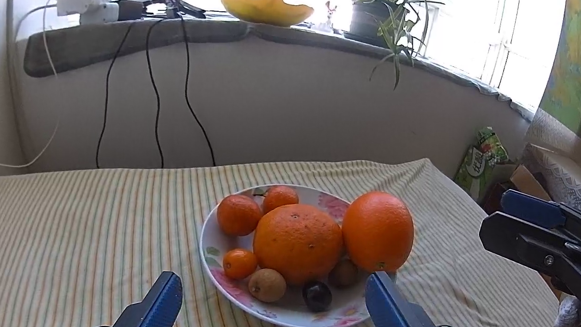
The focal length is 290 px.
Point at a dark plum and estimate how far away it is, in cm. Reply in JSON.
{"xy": [317, 295], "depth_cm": 20.5}
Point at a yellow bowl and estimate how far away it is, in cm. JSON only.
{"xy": [266, 7], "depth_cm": 42.1}
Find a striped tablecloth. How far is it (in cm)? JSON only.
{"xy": [44, 242], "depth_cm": 22.7}
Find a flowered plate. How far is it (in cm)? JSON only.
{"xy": [232, 294], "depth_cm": 19.7}
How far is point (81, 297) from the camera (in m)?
0.19
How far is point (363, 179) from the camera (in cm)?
42.0
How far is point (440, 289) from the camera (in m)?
0.26
